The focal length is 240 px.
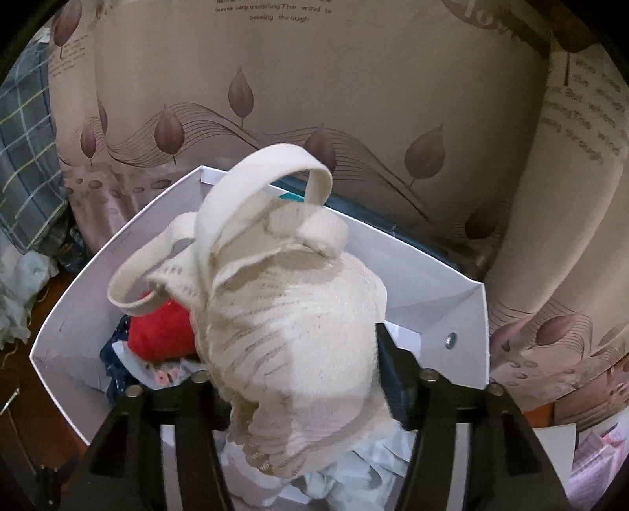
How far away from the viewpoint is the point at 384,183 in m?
0.334

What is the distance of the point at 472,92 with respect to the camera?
17.3 centimetres

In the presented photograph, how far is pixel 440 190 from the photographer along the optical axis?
0.984ft

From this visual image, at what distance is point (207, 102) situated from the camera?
309 mm

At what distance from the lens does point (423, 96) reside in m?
0.208

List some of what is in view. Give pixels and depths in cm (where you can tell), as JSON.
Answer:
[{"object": "open white shoe box", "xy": [71, 315]}, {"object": "red garment", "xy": [161, 334], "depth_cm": 13.0}]

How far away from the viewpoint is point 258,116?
32.1 centimetres

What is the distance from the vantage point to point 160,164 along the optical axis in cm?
37.1

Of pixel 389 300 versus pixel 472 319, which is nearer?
pixel 472 319

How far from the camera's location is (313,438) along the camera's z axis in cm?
7.6

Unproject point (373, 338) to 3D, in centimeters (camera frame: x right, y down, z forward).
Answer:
(2.5, 3.0, 9.6)

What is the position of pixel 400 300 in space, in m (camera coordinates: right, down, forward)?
(0.088, 0.035, 0.233)

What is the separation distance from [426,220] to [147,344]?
39.3 centimetres

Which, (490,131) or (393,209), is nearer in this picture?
(490,131)

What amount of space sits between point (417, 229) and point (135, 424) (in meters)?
0.417

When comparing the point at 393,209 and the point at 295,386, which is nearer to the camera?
the point at 295,386

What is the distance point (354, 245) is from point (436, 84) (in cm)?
21.4

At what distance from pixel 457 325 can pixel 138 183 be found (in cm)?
56.8
